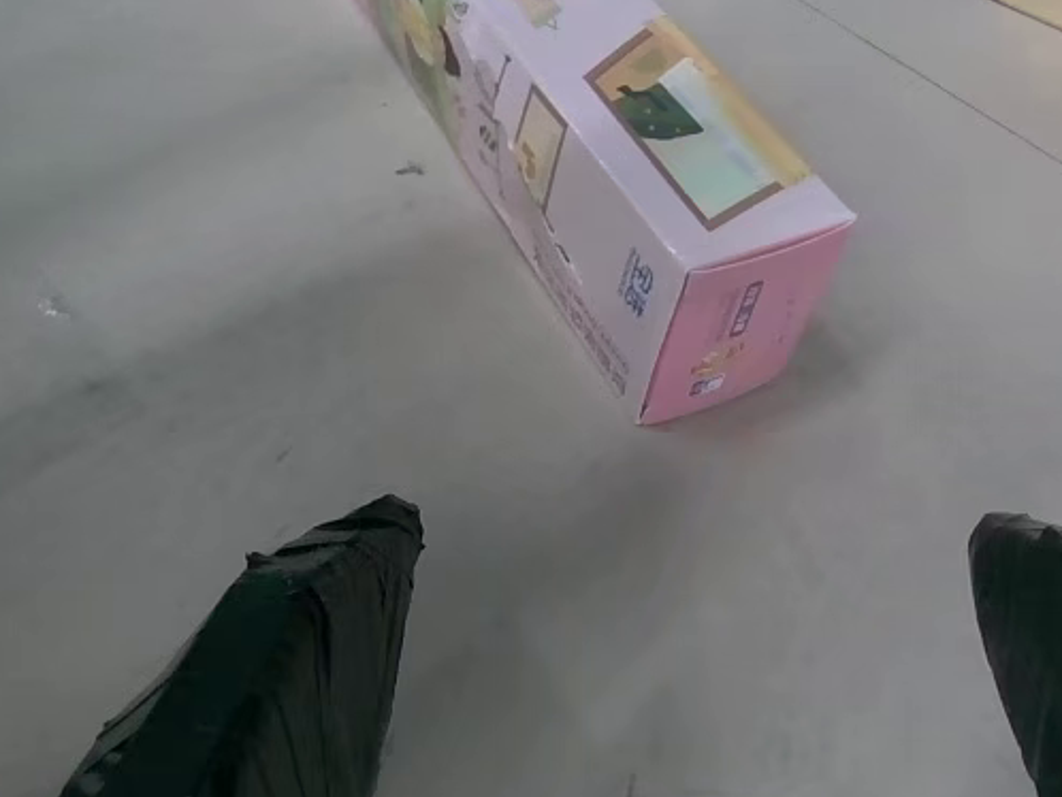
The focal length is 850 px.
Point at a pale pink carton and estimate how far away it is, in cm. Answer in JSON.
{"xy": [674, 226], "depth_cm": 16.5}
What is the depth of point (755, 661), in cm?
17.0
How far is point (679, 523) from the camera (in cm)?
18.9
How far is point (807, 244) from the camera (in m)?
0.172
